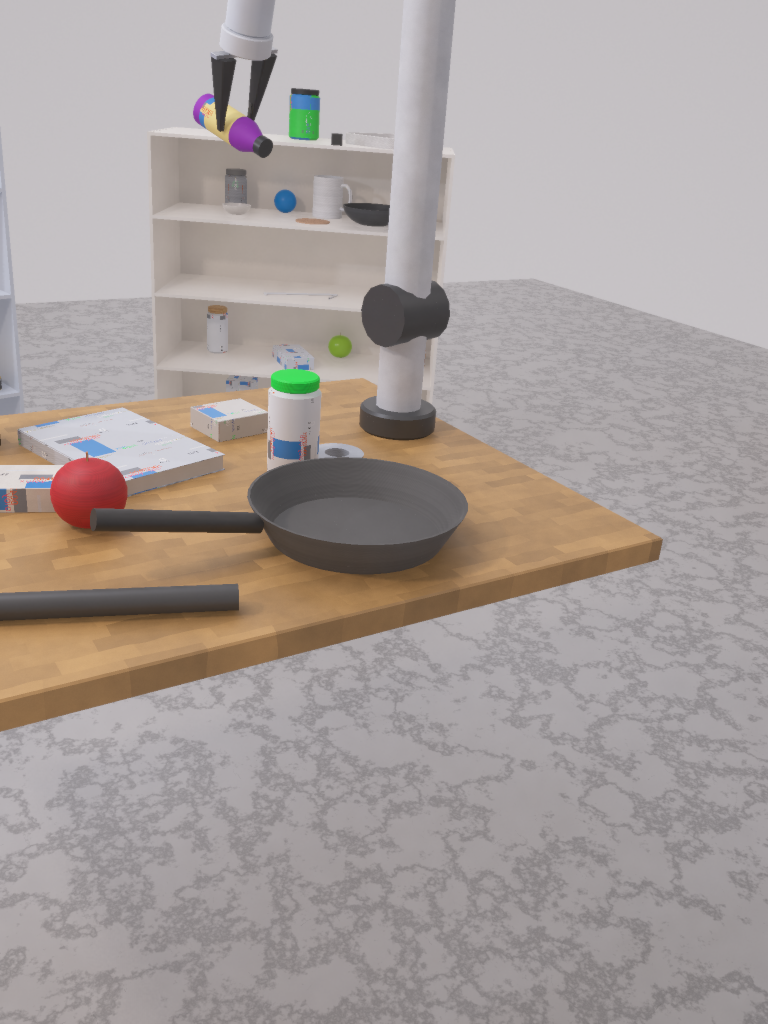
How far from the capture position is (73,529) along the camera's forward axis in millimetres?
1031

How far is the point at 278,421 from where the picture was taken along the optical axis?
3.792 ft

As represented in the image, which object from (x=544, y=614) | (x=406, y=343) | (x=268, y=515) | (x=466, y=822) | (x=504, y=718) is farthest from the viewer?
(x=544, y=614)

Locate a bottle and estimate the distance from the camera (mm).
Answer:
(234, 127), 1474 mm

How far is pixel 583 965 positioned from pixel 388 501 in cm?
86.5

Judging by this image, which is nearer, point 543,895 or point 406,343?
point 406,343

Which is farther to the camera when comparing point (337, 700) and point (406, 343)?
point (337, 700)

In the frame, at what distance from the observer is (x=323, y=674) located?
2.200 m

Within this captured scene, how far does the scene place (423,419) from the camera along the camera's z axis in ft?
4.456

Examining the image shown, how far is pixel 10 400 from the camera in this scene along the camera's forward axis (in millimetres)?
2418

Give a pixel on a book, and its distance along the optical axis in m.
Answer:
[125,447], 1.205 m

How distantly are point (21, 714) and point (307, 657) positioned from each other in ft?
4.957

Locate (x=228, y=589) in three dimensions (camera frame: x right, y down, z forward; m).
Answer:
(-0.143, 0.071, 0.885)

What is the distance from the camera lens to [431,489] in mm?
1122

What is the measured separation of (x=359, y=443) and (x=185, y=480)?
270 mm

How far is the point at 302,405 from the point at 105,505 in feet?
0.876

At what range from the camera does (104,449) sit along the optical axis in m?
1.194

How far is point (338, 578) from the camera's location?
971 mm

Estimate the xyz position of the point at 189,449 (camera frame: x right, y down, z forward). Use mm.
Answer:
(-245, -79, 1214)
